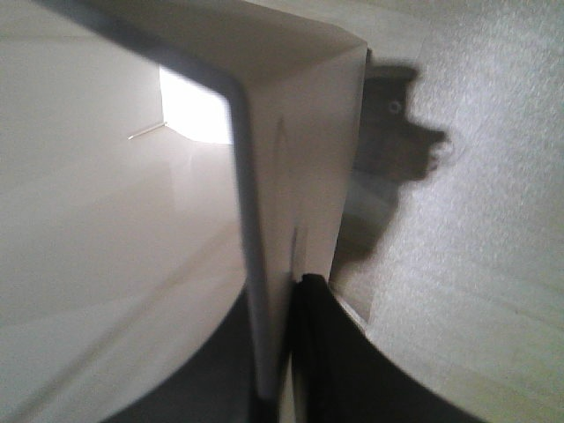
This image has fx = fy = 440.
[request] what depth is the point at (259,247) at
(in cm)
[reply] 7.4 cm
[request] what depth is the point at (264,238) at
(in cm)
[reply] 7.4 cm
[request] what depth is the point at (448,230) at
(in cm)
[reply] 64.0 cm
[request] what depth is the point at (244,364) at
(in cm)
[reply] 7.4 cm
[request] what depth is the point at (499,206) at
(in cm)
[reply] 60.8 cm
